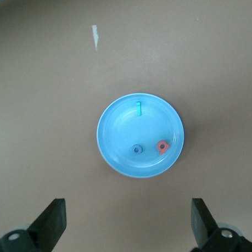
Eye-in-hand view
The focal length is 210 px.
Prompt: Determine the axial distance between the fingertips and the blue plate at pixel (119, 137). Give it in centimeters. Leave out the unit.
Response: 33.9

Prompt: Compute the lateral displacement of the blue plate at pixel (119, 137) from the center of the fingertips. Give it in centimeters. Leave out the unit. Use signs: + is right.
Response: -4.5

